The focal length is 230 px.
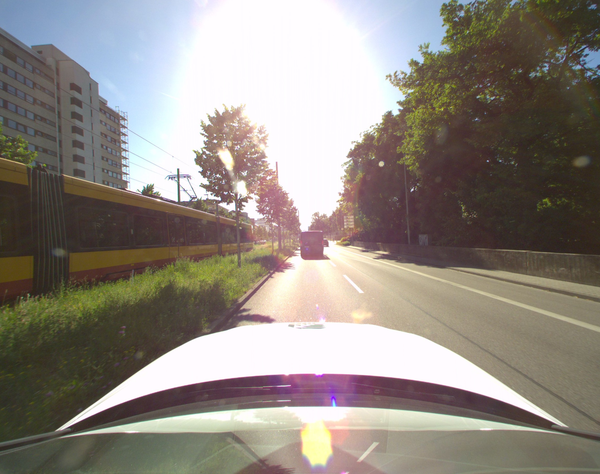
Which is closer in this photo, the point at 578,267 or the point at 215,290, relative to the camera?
the point at 215,290

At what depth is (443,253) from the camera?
40.5 feet

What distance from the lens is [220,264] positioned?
10974 millimetres

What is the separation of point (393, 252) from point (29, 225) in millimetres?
20286

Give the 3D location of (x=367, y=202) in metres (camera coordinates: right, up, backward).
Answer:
(7.07, 3.62, -23.65)

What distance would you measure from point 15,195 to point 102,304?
10.7 ft

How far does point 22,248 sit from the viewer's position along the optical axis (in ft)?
16.9

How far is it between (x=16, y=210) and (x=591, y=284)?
14197 mm

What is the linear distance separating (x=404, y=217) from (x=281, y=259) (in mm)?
11741

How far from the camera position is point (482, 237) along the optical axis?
1082 centimetres

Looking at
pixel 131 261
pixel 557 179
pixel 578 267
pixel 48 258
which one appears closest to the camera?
pixel 48 258

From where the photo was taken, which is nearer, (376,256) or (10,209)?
(10,209)

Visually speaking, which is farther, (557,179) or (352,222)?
(352,222)

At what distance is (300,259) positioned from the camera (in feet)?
54.3

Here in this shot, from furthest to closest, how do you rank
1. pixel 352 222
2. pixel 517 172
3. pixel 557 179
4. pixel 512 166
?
1. pixel 352 222
2. pixel 557 179
3. pixel 512 166
4. pixel 517 172

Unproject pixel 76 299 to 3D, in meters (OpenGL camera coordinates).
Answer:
(-5.33, -1.48, -5.50)

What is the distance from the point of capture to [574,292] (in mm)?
5472

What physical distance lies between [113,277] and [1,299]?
2.59 m

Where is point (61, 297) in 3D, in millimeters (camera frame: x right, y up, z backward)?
(-5881, -1461, -5692)

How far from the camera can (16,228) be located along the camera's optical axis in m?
5.17

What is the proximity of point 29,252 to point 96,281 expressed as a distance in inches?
71.2

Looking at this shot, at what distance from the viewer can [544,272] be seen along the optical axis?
705cm

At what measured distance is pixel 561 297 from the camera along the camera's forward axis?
5.30 metres
